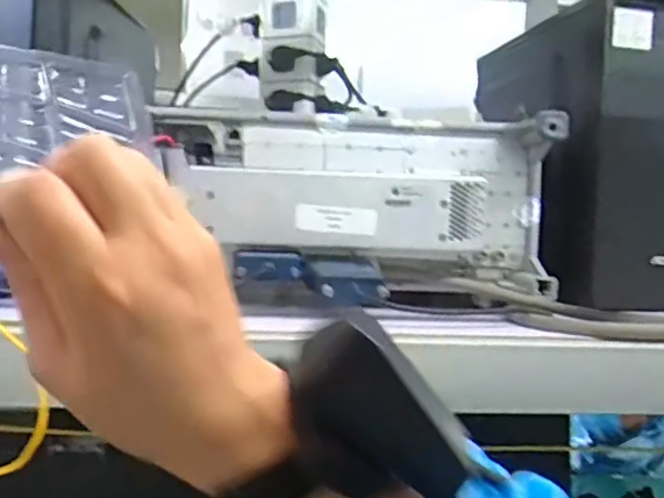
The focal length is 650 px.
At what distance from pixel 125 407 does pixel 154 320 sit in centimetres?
3.2

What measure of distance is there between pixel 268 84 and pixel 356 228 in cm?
35.2

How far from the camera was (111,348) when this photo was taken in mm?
194

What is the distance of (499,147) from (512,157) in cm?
1.7

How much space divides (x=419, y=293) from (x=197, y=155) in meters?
0.27

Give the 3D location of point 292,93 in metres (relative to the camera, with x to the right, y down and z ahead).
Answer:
(-0.053, -0.207, 0.864)

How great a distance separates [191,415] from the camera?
211 mm

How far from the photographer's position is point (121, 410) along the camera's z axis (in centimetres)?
20.7

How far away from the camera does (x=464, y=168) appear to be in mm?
673

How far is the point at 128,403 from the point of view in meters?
0.20

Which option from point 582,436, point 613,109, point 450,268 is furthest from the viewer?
point 582,436

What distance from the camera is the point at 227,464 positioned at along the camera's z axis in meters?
0.22

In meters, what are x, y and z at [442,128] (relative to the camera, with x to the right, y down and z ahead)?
(0.111, -0.121, 0.658)

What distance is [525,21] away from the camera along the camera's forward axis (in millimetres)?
1074

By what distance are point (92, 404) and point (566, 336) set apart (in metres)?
0.43

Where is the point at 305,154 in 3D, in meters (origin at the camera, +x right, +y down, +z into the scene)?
(-0.027, -0.095, 0.652)

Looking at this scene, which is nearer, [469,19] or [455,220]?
[455,220]

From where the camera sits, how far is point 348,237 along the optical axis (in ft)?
2.01

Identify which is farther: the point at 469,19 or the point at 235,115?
the point at 469,19

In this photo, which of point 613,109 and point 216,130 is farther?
point 613,109

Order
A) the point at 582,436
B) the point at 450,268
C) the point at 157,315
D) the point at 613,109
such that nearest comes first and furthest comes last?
the point at 157,315 < the point at 450,268 < the point at 613,109 < the point at 582,436

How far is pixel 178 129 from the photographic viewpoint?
61.6cm

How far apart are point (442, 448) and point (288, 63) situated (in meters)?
0.73
